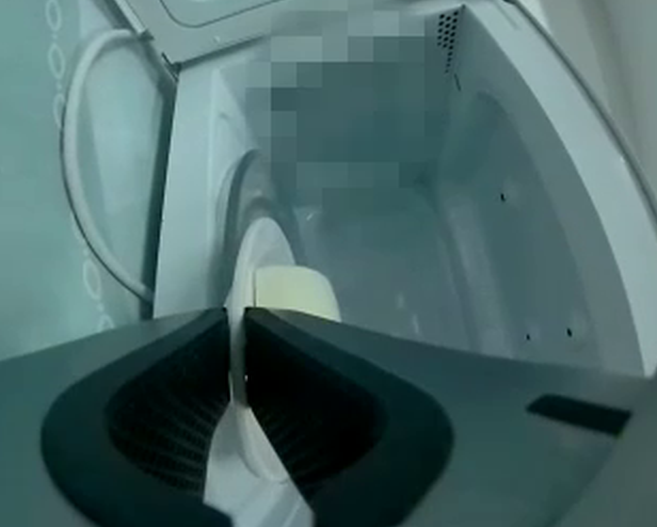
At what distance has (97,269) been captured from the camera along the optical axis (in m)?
0.13

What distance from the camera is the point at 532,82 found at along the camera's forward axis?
0.15 meters

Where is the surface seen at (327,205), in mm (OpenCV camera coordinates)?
(0, -73, 423)

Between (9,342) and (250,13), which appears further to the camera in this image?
(250,13)

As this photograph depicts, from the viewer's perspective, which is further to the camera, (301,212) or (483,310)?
(301,212)

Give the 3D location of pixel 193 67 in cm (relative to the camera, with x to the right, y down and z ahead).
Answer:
(-9.2, -13.6, 18.3)

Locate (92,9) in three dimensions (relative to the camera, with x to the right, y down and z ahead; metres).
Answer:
(-0.131, -0.140, 0.111)

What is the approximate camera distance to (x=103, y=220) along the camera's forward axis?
0.13 metres

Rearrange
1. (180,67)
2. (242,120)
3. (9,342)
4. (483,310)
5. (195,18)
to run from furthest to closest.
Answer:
(483,310), (242,120), (180,67), (195,18), (9,342)

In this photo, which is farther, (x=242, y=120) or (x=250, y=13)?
(x=242, y=120)

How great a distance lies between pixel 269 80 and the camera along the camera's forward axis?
0.675 feet

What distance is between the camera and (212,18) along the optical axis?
14.9 centimetres

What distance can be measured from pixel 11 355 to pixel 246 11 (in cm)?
21.4

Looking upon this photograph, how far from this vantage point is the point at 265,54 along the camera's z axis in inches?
7.21

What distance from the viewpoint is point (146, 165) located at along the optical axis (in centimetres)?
16.8

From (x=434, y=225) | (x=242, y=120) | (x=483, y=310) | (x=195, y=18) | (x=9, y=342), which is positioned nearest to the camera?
(x=9, y=342)

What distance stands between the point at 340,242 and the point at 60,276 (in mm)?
337

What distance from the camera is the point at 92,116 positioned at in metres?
0.12

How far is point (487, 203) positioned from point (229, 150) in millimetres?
231

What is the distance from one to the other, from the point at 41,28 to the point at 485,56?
25.7 cm

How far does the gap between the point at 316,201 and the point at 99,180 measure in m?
0.31

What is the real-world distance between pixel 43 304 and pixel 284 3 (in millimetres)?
206

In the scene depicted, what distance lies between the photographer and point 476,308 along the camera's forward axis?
13.93 inches
